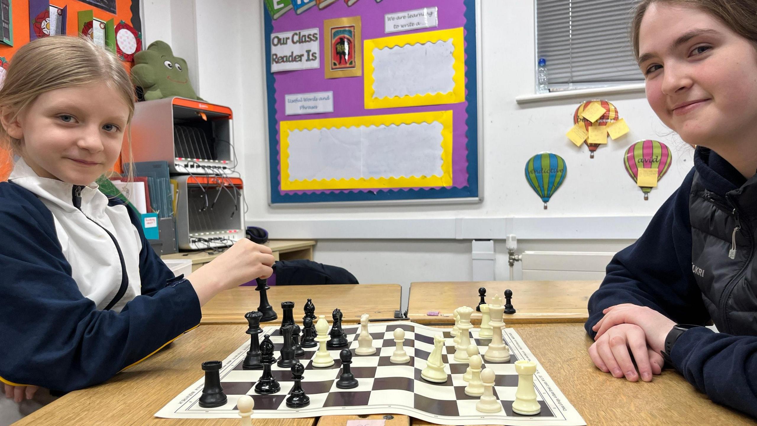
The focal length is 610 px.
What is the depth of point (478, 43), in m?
2.273
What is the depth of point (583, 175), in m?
2.230
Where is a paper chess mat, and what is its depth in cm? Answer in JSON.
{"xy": [385, 382], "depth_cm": 80.3}
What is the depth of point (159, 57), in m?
2.180
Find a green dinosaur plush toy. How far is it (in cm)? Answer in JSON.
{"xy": [162, 73], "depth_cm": 216.5}
